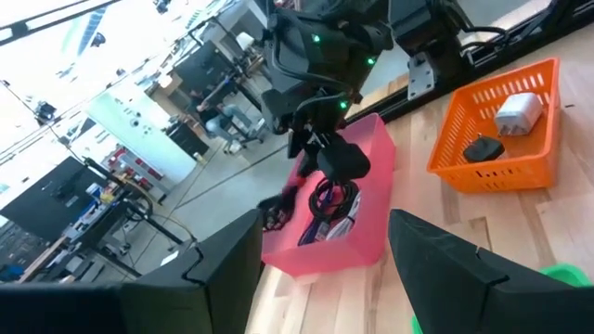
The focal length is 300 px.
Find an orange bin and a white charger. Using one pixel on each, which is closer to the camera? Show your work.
Orange bin: at (522, 170), depth: about 27.5 cm
White charger: at (521, 110), depth: about 32.9 cm
Compare the depths: 27.5 < 32.9
Answer: orange bin
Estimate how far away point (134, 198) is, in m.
2.780
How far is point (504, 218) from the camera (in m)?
0.297
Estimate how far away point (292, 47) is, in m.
0.279
